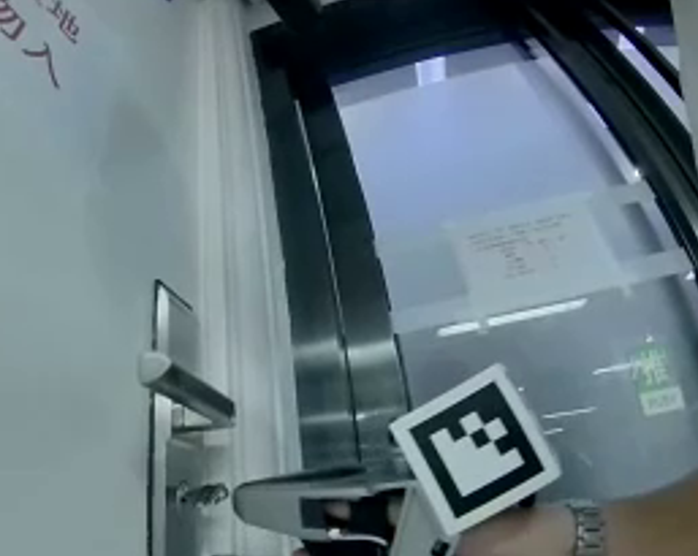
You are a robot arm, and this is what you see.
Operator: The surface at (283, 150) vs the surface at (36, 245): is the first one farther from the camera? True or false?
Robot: true
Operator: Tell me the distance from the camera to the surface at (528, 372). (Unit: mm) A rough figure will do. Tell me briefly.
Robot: 774mm or so.
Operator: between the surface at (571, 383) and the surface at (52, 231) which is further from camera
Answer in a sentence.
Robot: It's the surface at (571, 383).
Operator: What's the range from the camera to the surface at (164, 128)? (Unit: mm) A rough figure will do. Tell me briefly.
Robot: Looks like 470mm.
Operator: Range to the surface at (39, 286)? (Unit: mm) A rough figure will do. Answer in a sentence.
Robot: The depth is 206mm.
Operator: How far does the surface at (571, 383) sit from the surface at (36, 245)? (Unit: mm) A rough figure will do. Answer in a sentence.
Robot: I'd say 839mm.
